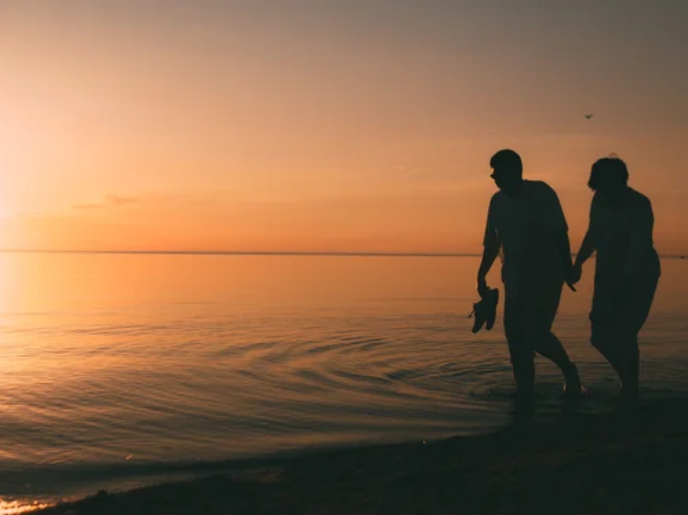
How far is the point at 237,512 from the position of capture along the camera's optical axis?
384 cm

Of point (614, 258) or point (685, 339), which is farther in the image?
point (685, 339)

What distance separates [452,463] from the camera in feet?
15.2

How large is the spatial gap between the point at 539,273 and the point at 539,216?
1.82 ft

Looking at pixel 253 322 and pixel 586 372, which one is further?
pixel 253 322

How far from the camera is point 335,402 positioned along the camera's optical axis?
764 centimetres

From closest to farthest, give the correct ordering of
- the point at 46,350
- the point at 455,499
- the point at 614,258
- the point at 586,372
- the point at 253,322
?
the point at 455,499 → the point at 614,258 → the point at 586,372 → the point at 46,350 → the point at 253,322

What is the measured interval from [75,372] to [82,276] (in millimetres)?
50124

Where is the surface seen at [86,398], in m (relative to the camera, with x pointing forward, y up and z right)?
(7.97, -1.60, -2.92)

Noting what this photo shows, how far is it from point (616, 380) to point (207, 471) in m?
5.69

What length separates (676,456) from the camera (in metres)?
4.30

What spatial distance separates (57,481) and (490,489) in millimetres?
3038

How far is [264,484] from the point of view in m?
4.45

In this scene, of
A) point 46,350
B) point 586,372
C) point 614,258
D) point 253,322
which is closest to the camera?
point 614,258

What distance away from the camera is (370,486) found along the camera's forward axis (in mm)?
4148

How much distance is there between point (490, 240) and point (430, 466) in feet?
10.8

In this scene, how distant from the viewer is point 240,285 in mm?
39549

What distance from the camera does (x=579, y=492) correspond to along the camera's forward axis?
3717 millimetres

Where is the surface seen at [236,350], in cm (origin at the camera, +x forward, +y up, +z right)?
(1220, -161, -186)

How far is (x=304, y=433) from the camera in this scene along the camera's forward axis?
20.8 feet

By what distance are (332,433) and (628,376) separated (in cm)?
308

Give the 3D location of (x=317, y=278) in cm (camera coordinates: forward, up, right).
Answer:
(5104, -155, -190)

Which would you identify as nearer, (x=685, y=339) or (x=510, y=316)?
(x=510, y=316)
